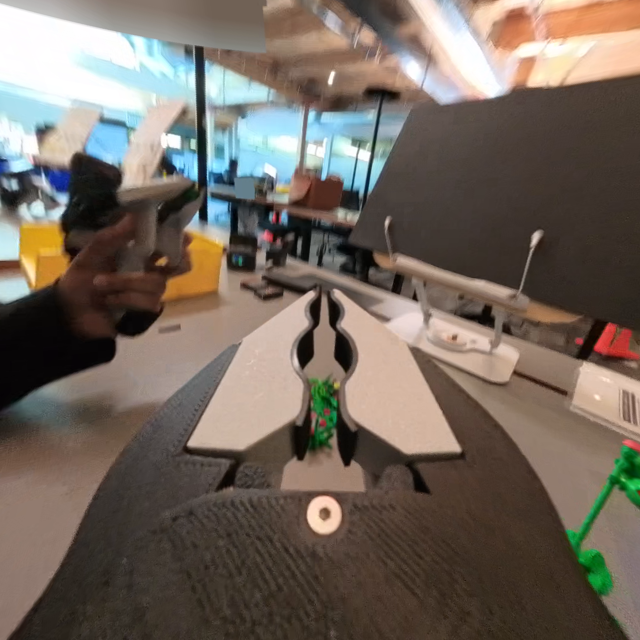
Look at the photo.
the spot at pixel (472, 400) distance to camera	7.6 cm
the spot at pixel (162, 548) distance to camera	4.7 cm
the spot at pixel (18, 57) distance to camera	395.4 cm
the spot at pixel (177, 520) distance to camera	5.0 cm
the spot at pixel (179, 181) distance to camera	23.9 cm
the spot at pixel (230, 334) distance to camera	46.8 cm
